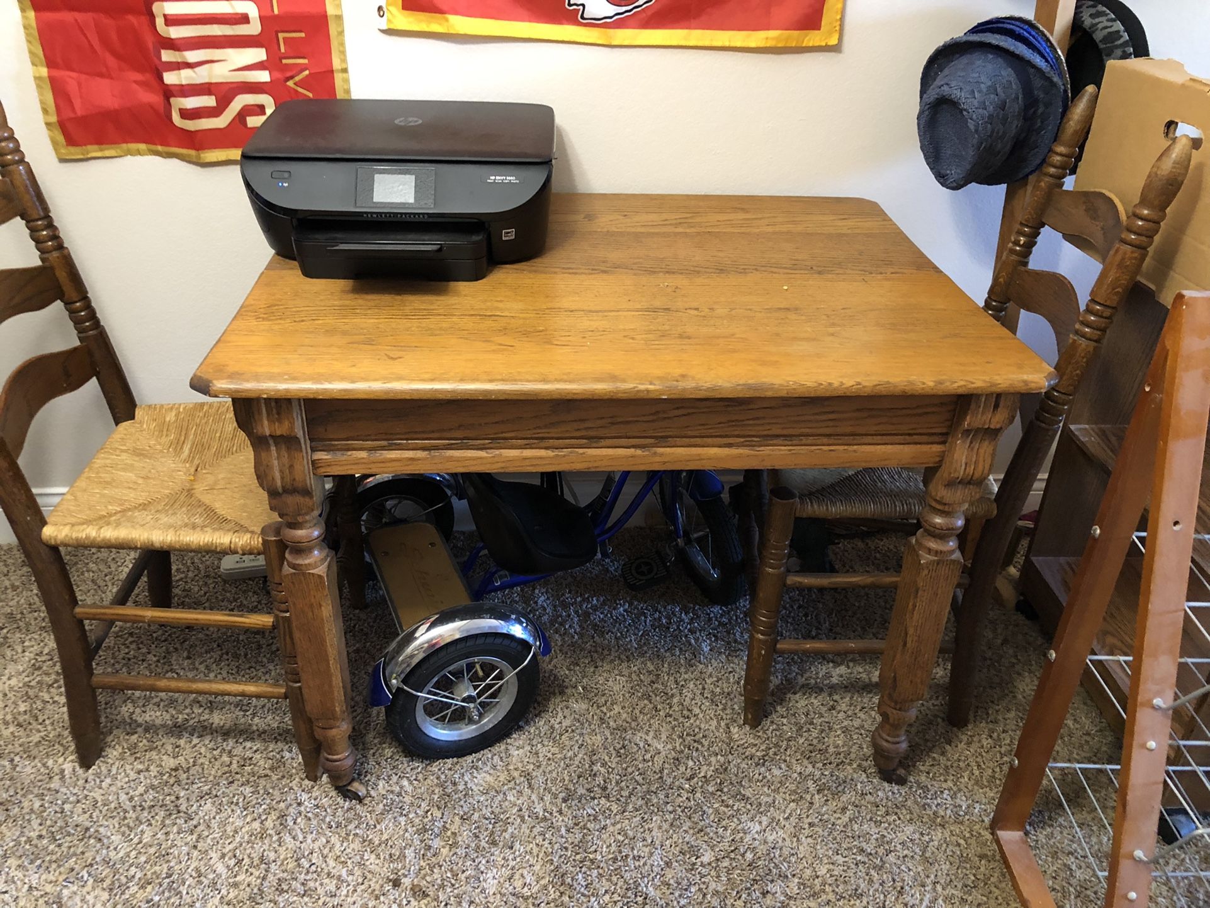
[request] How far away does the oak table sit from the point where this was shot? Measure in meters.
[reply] 1.46 meters
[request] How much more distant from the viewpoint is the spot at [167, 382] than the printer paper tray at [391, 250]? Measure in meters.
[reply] 0.64 meters
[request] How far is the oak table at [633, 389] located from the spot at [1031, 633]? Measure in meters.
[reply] 1.19 meters
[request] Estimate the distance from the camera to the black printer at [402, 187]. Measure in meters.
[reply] 1.64 meters
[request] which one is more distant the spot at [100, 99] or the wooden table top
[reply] the spot at [100, 99]
